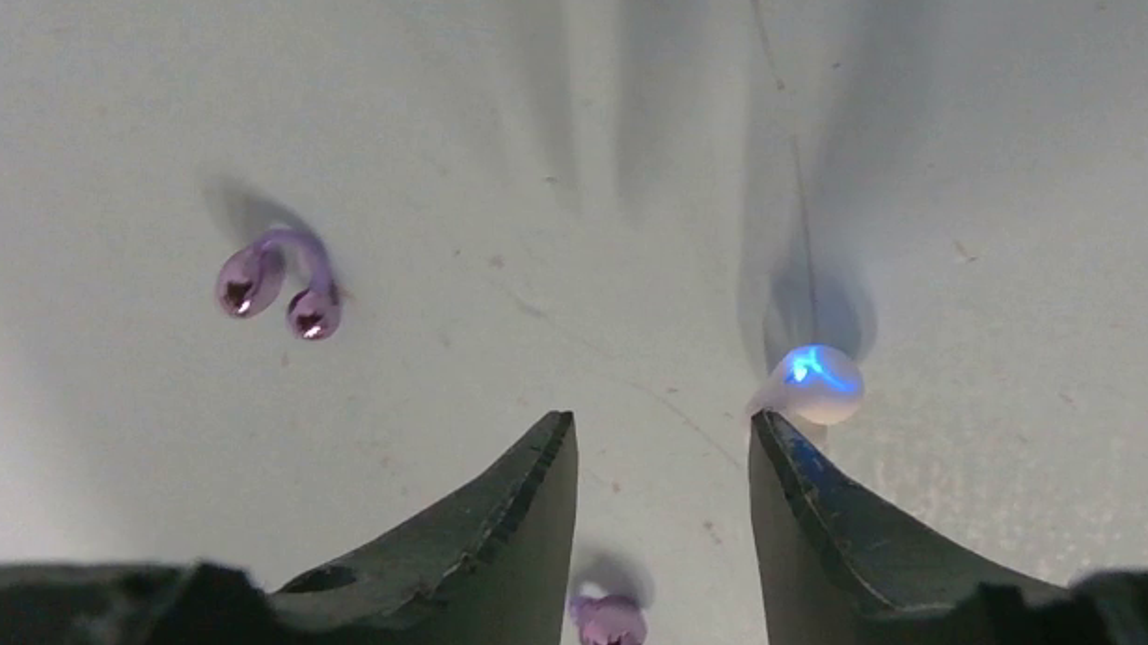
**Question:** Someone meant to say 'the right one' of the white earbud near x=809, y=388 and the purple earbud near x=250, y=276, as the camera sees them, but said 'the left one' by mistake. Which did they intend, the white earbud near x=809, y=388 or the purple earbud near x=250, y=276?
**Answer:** the white earbud

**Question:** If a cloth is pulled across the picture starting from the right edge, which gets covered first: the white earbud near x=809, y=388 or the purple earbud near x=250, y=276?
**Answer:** the white earbud

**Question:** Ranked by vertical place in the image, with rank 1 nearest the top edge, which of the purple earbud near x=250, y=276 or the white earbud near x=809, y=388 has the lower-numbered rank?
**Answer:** the purple earbud

